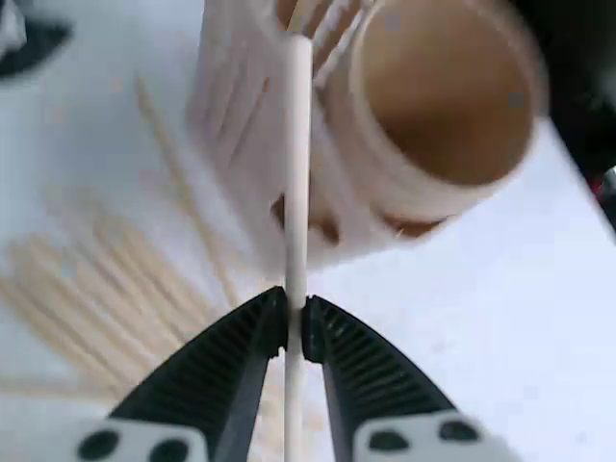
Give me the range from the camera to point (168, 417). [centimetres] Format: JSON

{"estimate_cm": 8.2}

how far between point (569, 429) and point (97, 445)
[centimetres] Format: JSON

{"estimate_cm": 42.8}

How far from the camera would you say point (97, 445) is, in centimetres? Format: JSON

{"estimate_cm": 7.2}

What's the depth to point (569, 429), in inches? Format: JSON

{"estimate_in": 14.9}

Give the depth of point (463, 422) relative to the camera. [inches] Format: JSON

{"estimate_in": 3.0}

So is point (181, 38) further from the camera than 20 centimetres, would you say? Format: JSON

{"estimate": true}

